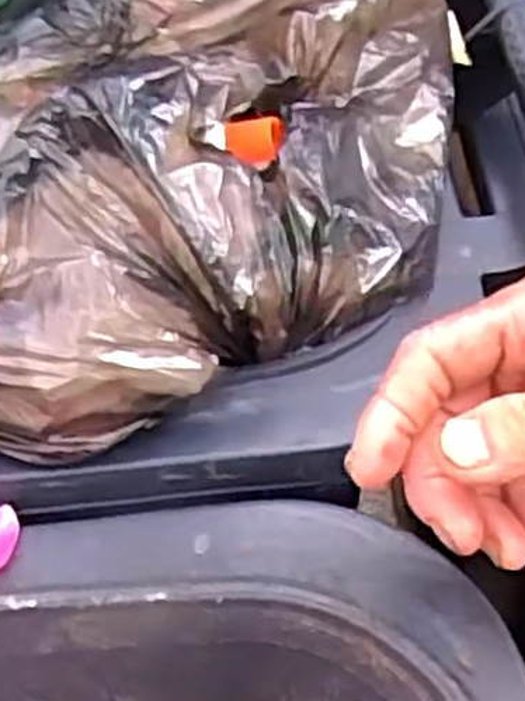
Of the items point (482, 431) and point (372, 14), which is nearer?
point (482, 431)

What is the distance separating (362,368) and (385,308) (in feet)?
0.097

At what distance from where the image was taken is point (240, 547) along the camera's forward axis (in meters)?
0.392

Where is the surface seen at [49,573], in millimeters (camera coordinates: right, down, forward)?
(-83, 87, 388)

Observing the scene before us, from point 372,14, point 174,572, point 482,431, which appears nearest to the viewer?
point 482,431

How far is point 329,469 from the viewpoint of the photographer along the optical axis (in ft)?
1.338

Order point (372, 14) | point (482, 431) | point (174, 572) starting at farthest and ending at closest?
point (372, 14) > point (174, 572) > point (482, 431)

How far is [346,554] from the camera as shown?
39.3 centimetres

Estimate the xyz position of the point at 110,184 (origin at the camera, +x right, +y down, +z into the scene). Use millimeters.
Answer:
(-56, -61, 367)

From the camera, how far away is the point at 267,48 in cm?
41.4

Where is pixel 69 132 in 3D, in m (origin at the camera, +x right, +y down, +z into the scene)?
(-0.069, -0.078, 0.361)

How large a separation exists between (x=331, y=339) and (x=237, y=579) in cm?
11.0

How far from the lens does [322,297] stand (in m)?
0.410

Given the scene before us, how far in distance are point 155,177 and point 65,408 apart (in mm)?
92

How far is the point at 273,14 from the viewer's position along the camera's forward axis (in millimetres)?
410

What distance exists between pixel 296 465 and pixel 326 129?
140 millimetres

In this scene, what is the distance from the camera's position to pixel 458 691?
1.166 ft

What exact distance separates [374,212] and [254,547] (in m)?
0.147

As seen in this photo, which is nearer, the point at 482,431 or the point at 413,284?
the point at 482,431

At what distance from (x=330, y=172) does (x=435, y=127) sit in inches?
3.33

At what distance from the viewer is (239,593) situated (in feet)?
1.241

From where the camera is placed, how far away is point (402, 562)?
39.1cm

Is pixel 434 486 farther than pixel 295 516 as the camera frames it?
No
